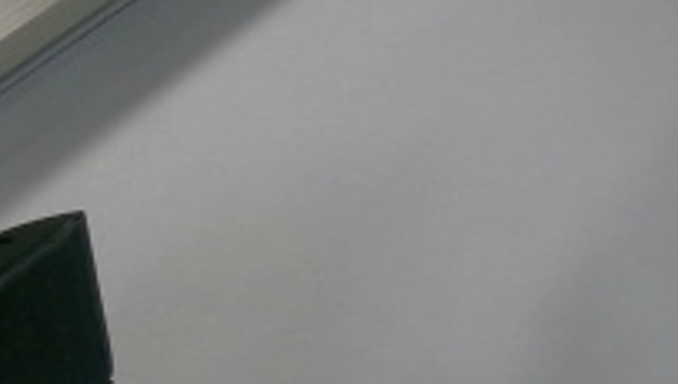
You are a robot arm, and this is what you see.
1. How far off is pixel (272, 68) from whoever took this picture? (Unit: inches) Number only.
8.7
2. pixel (459, 248) or pixel (175, 148) nearer to camera
pixel (459, 248)
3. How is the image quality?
Soft, blurry and dimly lit.
4. Determine whether the point located at (485, 115) is positioned farther from the camera than pixel (71, 8).
nope
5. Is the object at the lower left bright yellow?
No, the object at the lower left is very dark, almost black.
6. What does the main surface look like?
It is a plain, smooth-looking grey surface.
